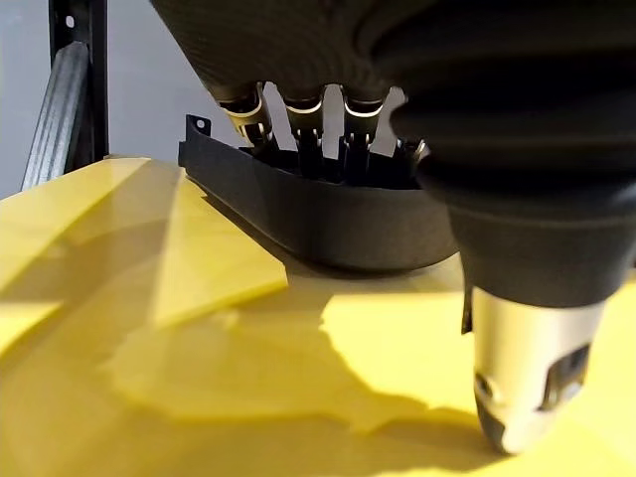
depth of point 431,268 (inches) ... 7.1
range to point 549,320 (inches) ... 2.4
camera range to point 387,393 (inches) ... 4.1
